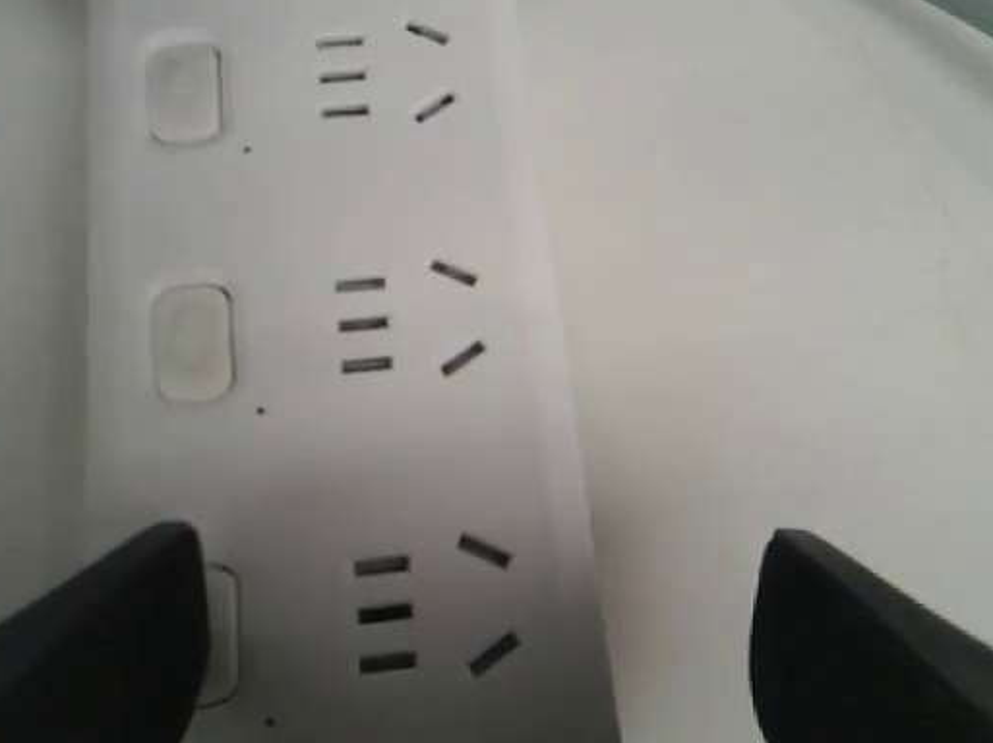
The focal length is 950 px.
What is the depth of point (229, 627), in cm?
11.2
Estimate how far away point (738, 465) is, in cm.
16.4
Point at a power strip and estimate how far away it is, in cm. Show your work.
Location: (326, 355)
Endpoints: (90, 457), (565, 390)
Size in the image = √((565 − 90)² + (457 − 390)²) = 480 px
True size ≈ 6.9 cm
Distance from the camera = focal length × true size / size in the image = 950 × 6.9 / 480 = 13.7 cm
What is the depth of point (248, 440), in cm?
13.7
